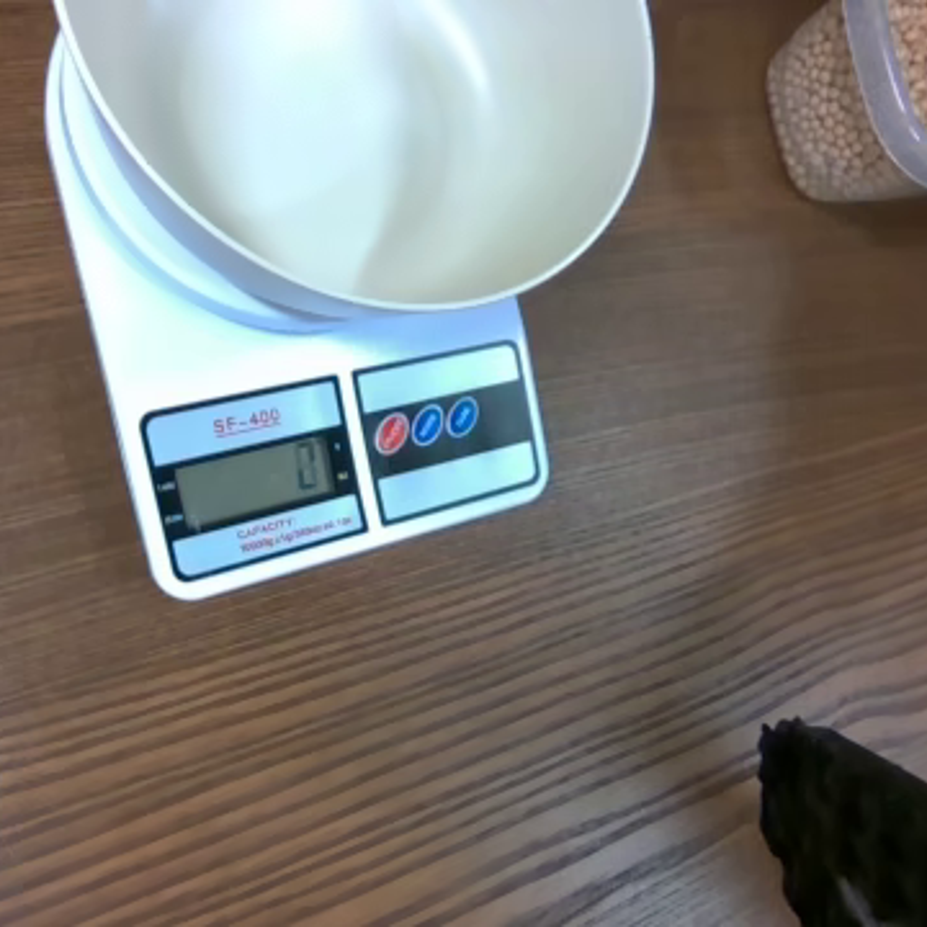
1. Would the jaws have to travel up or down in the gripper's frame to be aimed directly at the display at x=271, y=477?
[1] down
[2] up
1
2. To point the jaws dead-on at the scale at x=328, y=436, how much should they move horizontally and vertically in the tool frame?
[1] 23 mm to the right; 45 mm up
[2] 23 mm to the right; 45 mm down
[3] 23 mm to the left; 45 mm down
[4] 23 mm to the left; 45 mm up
3
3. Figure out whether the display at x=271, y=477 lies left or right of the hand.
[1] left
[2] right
1
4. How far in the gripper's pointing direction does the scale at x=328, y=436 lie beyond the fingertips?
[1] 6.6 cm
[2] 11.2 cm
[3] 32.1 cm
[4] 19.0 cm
4
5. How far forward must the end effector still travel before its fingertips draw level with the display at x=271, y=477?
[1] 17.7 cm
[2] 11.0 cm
1
